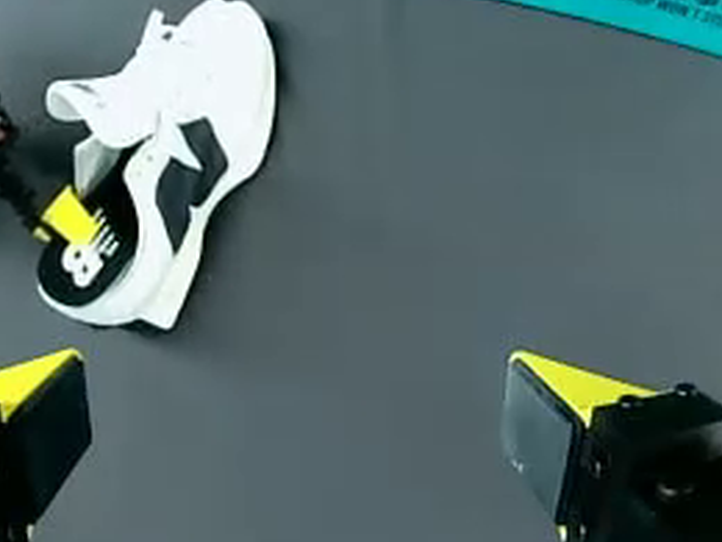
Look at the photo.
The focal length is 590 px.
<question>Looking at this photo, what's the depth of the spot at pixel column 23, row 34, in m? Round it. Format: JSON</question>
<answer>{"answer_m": 0.53}</answer>
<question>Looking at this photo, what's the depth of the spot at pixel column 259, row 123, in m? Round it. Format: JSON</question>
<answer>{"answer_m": 0.46}</answer>
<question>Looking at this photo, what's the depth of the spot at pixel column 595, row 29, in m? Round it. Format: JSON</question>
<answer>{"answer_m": 0.43}</answer>
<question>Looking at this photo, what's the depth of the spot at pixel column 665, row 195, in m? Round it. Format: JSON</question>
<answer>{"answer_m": 0.42}</answer>
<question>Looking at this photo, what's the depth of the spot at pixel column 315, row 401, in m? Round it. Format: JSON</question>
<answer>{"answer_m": 0.46}</answer>
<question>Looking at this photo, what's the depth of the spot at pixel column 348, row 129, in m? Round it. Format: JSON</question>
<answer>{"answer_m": 0.46}</answer>
